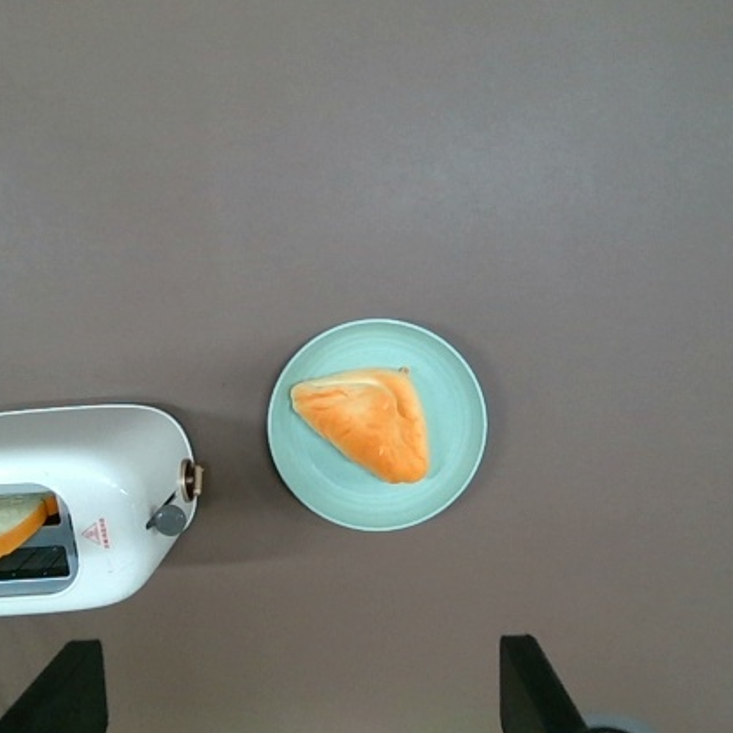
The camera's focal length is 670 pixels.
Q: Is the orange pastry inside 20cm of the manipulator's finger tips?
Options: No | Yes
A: No
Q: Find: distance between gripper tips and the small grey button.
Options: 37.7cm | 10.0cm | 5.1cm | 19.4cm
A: 37.7cm
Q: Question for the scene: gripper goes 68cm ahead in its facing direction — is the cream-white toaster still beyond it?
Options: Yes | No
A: No
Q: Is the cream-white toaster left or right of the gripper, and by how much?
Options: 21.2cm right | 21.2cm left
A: 21.2cm left
